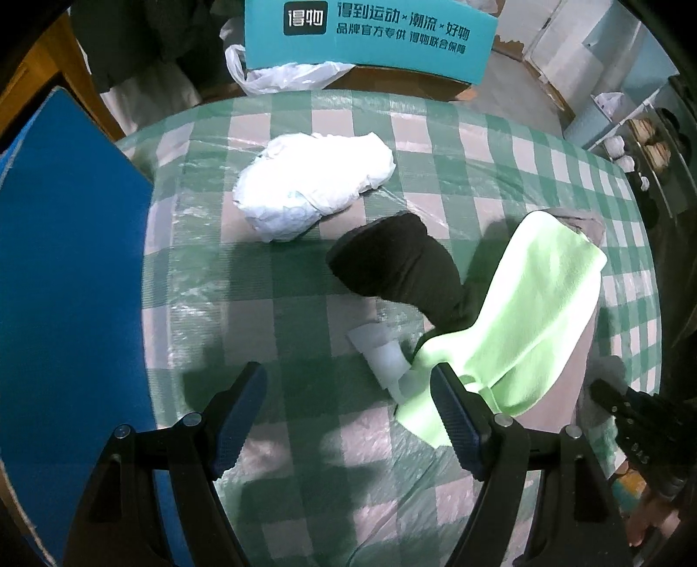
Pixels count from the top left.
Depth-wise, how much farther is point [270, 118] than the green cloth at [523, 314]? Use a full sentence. The front-to-back separation from the green cloth at [523, 314] back to point [270, 118] is 0.9 inches.
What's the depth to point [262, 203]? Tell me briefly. The distance from the camera to point [262, 203] is 4.6 inches.
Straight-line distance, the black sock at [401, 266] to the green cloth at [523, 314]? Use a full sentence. The actual distance between the black sock at [401, 266] and the green cloth at [523, 314] is close to 3.2 inches.
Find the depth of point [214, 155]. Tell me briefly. The depth at point [214, 155] is 5.7 inches.
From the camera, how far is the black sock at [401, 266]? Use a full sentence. The black sock at [401, 266] has a depth from the camera of 5.1 inches.
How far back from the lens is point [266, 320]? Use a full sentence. From the viewpoint of this photo, point [266, 320] is 5.6 inches away.
